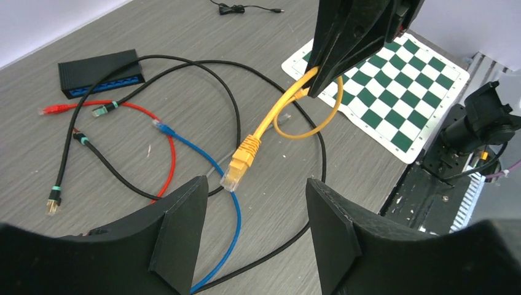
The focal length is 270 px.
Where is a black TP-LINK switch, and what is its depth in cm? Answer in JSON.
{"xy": [82, 72], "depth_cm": 48.8}
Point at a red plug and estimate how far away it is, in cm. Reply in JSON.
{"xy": [56, 109], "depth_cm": 46.7}
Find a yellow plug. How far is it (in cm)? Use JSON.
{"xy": [243, 157], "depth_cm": 19.2}
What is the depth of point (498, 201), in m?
0.50
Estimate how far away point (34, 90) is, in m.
0.49
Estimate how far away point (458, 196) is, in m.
0.49
